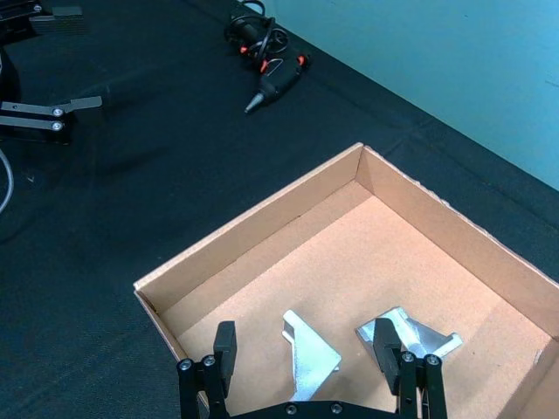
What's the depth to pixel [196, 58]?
16.8 in
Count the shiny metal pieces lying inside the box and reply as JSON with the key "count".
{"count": 2}
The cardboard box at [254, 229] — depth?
9.8 in
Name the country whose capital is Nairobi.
Kenya
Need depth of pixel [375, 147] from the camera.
13.2 in
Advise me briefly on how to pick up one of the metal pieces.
Grip a flat face, avoiding sharp edges.
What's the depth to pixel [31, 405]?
7.9 in
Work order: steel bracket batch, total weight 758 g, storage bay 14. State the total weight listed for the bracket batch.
The bracket batch has a listed total weight of 758 g.
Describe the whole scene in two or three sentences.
An open cardboard box holding shiny bent metal pieces sits on a dark, cloth-like surface. Black gripper fingers reach in from the bottom edge, and parts of another mechanical device show at the left. A black tool with a coiled cord lies near a light blue wall at the back.
